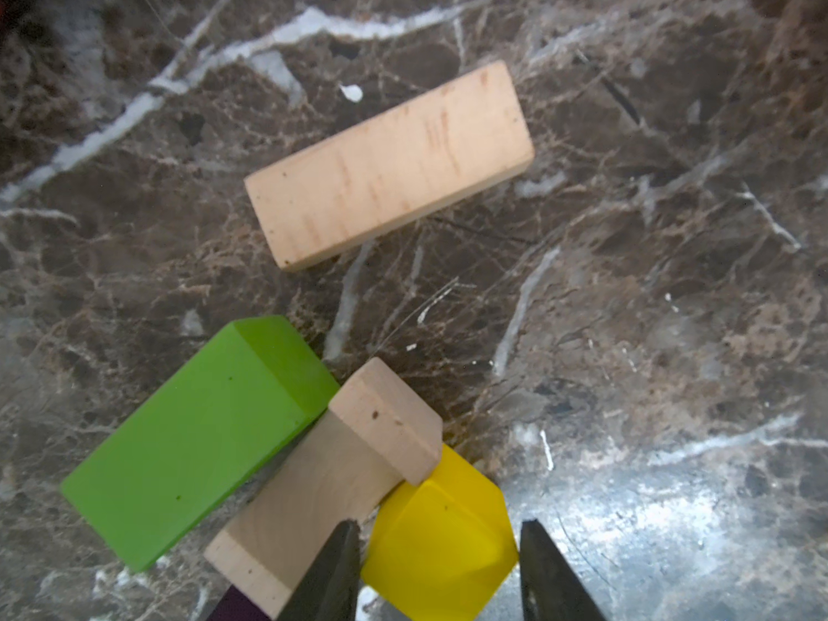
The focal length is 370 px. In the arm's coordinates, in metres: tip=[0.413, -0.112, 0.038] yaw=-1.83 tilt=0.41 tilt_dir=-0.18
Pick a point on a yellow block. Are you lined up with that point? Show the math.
Yellow block: pixel (440, 558)
Where the gripper would land: (438, 539)
Gap right in the image ≈ 0.001 m
Gap up in the image ≈ -0.002 m
Image right, in the arm's axes = (cos(yaw), sin(yaw)) = (cos(-1.83), sin(-1.83)) = (-0.256, -0.967)
Image up, in the arm's axes = (-sin(yaw), cos(yaw)) = (0.967, -0.256)
Move = gap right × image right + gap up × image up = 0.001 × (-0.256, -0.967) + (-0.002) × (0.967, -0.256) = (-0.002, 0.000) m
Target = tip + move = (0.413, -0.112) + (-0.002, 0.000) = (0.411, -0.112) m
Length of the move = √((-0.002)² + 0.000²) = 0.002 m
Lined up (within 0.02 m)? 0.002 < 0.02, so yes
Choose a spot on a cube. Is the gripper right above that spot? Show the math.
Cube: pixel (252, 390)
Where the gripper would land: (438, 539)
Gap right in the image ≈ -0.044 m
Gap up in the image ≈ 0.038 m
Image right, in the arm's axes = (cos(yaw), sin(yaw)) = (cos(-1.83), sin(-1.83)) = (-0.256, -0.967)
Image up, in the arm's axes = (-sin(yaw), cos(yaw)) = (0.967, -0.256)
Move = gap right × image right + gap up × image up = -0.044 × (-0.256, -0.967) + 0.038 × (0.967, -0.256) = (0.048, 0.033) m
Target = tip + move = (0.413, -0.112) + (0.048, 0.033) = (0.461, -0.079) m
Length of the move = √(0.048² + 0.033²) = 0.058 m
Lined up (within 0.02 m)? 0.058 ≥ 0.02, so no
